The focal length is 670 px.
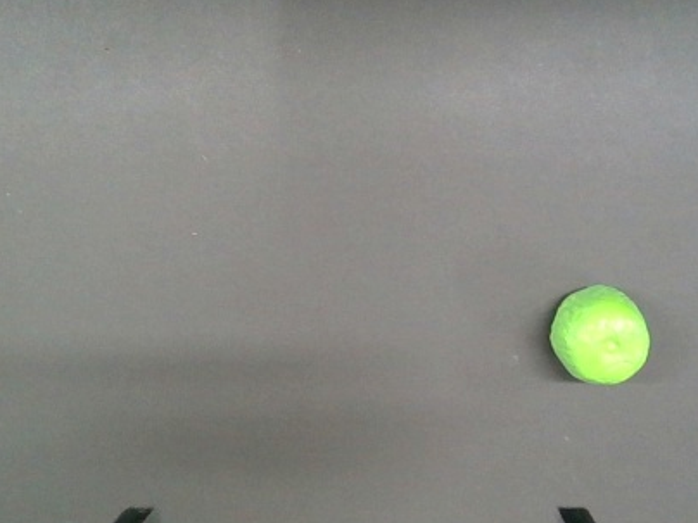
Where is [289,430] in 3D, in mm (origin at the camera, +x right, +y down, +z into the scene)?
(-53, 151, 593)

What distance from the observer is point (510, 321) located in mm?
558

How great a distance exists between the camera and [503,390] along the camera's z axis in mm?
567

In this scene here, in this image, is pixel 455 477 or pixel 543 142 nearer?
pixel 543 142

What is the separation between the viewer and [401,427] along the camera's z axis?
22.88 inches

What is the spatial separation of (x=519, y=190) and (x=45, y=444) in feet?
1.575

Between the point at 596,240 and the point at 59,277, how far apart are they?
459mm

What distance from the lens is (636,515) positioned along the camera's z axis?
1.871 feet

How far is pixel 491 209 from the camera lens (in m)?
0.547

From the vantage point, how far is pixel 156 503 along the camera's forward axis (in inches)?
24.23

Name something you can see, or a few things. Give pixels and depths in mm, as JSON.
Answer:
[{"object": "apple", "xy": [600, 335], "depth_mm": 487}]

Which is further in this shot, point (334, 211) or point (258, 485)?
point (258, 485)

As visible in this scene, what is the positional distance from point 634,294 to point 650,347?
0.049m

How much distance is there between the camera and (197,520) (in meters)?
0.614

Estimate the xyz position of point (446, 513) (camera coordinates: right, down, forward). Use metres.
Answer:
(0.088, 0.228, 0.588)

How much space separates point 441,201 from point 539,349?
152 millimetres

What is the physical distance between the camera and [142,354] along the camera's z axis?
1.957 ft
